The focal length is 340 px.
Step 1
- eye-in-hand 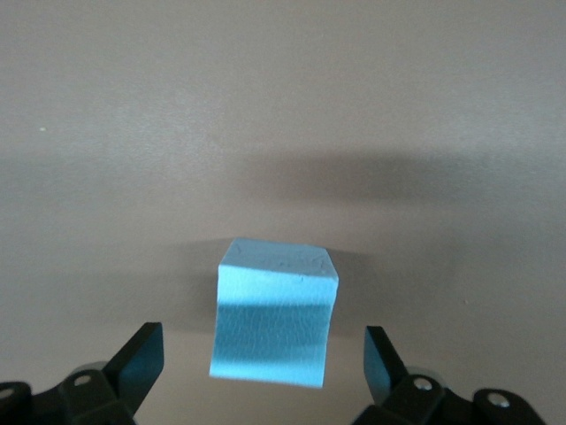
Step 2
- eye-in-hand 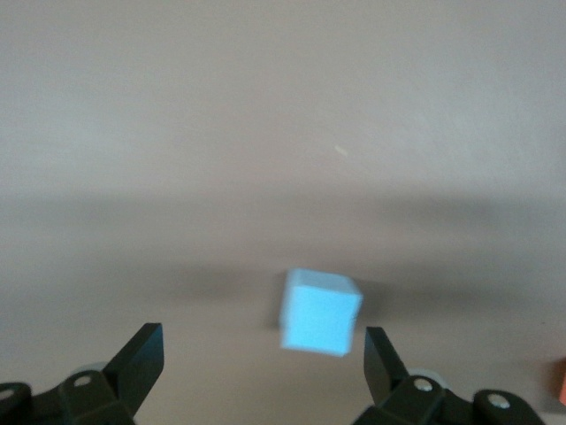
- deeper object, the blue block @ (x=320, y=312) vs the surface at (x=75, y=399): The blue block @ (x=320, y=312)
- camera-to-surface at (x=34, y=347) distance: 36.9 cm
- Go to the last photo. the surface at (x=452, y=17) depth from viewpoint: 33.5 cm
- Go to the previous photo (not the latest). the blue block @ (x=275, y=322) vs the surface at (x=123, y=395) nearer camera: The surface at (x=123, y=395)
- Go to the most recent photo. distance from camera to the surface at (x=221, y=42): 33.4 cm
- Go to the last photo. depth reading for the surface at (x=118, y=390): 11.3 cm
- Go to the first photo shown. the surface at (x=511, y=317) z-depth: 22.9 cm
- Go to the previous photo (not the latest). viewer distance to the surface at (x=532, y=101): 20.7 cm
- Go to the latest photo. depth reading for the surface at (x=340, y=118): 34.5 cm
